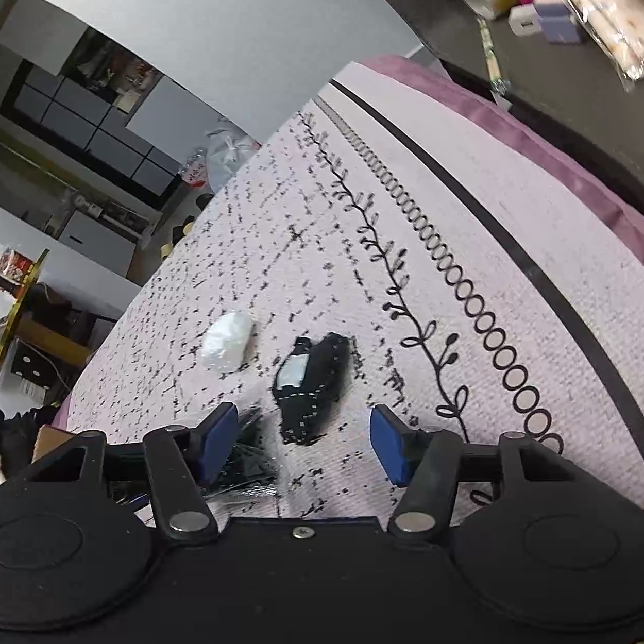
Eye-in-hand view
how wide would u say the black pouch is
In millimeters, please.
39
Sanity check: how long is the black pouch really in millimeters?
67
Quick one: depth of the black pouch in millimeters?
204
